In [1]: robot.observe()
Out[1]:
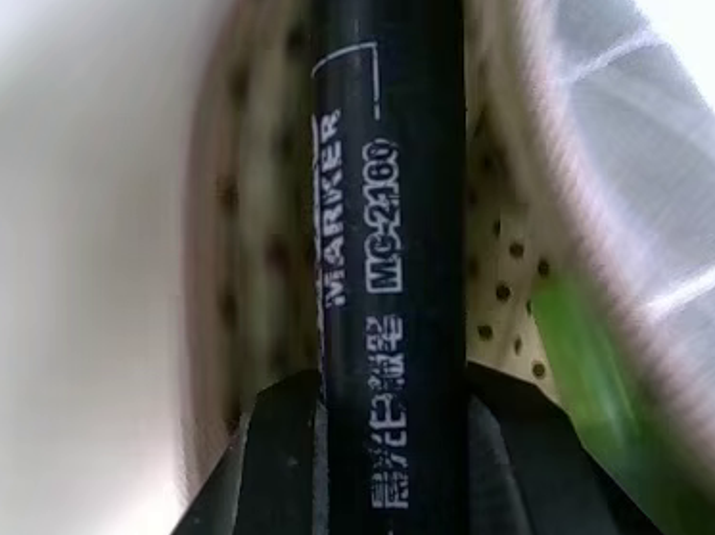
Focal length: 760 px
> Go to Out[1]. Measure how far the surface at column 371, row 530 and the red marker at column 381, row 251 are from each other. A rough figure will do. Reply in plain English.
Best guess: 3 centimeters.
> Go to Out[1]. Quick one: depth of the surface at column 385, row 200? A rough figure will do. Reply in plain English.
It's roughly 9 centimeters from the lens.
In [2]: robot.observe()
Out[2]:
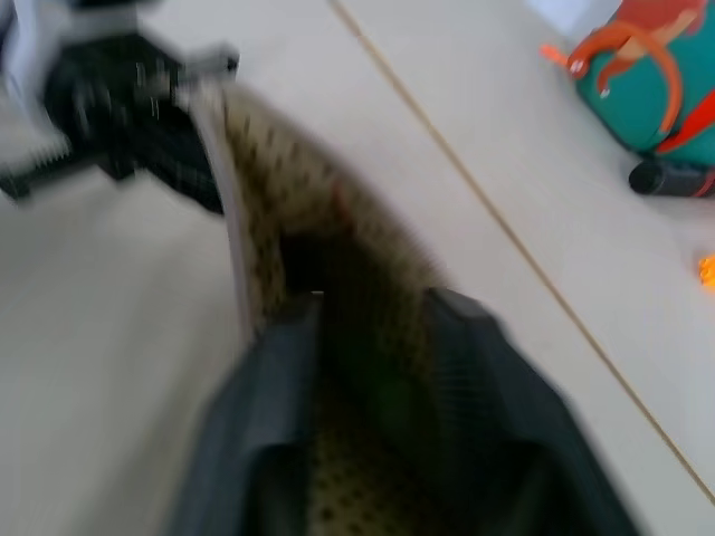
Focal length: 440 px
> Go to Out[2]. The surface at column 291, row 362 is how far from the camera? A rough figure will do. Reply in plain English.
Looks like 7 centimeters.
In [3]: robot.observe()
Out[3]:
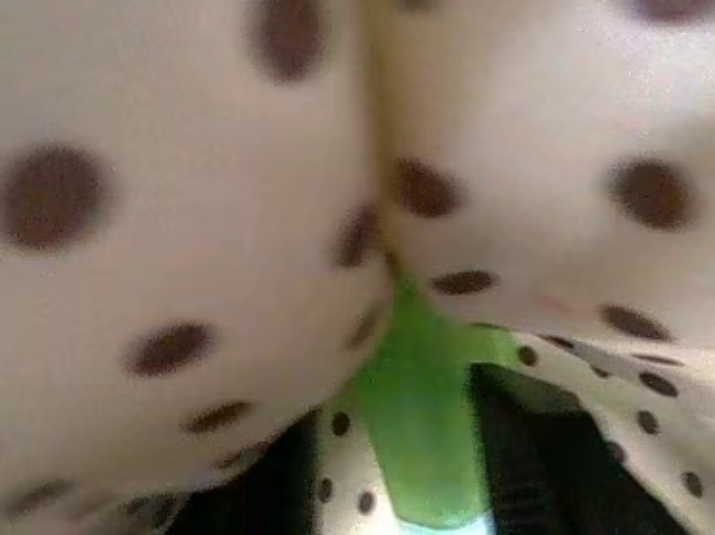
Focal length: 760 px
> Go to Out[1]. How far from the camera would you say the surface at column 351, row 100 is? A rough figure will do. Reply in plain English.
9 centimeters, roughly.
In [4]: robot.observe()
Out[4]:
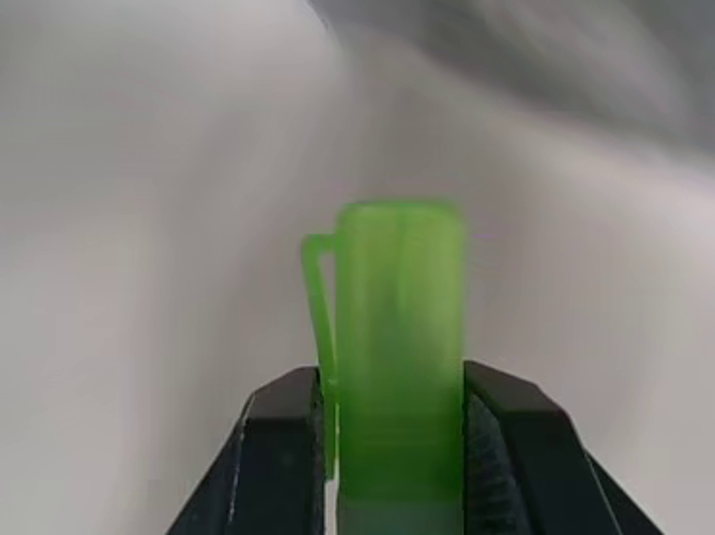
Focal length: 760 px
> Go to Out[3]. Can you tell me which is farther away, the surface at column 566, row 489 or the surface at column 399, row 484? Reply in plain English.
The farther one is the surface at column 399, row 484.
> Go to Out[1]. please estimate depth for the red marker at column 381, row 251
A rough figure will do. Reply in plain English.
It's 9 centimeters away.
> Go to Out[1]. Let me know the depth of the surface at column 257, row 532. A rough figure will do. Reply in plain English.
6 centimeters from the camera.
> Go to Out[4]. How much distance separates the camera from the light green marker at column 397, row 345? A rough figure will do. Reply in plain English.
Approximately 9 centimeters.
